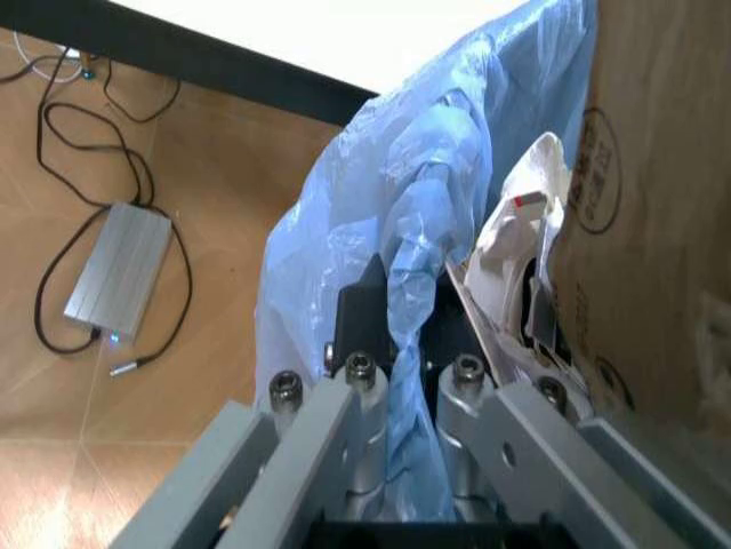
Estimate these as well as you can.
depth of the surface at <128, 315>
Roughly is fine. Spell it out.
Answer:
eighty-one centimetres
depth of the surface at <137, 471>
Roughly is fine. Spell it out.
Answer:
seventy-four centimetres
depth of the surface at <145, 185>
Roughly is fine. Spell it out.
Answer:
ninety-seven centimetres
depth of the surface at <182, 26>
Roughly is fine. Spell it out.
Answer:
twenty-two centimetres
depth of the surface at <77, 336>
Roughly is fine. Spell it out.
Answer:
seventy-eight centimetres
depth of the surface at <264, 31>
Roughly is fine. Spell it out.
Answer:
twenty-four centimetres
